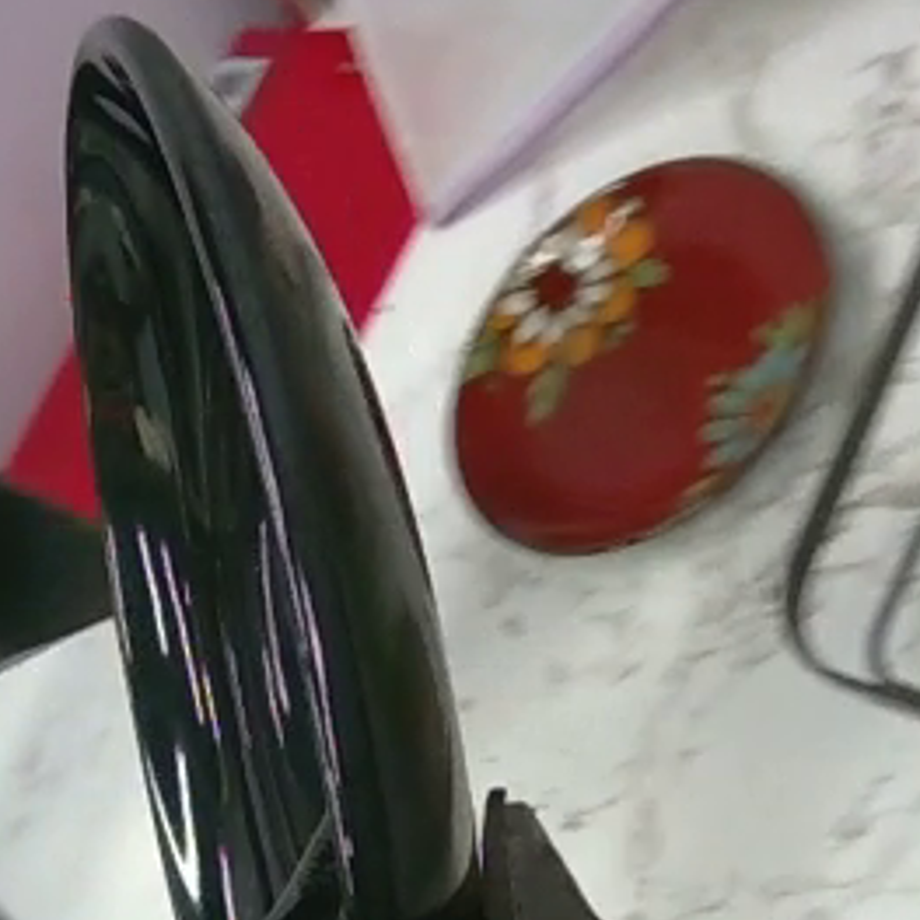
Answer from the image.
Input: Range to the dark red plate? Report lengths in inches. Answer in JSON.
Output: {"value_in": 19.7}
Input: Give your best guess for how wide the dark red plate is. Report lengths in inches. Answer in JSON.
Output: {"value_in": 6.1}
